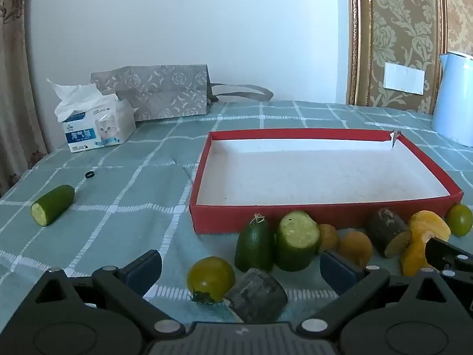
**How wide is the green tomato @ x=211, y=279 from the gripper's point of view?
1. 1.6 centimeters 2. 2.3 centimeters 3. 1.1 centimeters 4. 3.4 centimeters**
4.

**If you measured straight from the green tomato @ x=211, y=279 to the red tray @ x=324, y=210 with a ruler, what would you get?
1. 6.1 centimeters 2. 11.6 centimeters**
2.

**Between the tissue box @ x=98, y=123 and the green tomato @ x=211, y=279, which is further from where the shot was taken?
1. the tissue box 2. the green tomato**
1.

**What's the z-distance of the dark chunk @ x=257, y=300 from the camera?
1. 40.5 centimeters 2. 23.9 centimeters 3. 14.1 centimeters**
3.

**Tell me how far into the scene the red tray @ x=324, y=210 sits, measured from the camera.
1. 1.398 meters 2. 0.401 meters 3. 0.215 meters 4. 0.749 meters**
3.

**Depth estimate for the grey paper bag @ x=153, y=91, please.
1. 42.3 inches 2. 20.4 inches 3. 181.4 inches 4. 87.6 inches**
2.

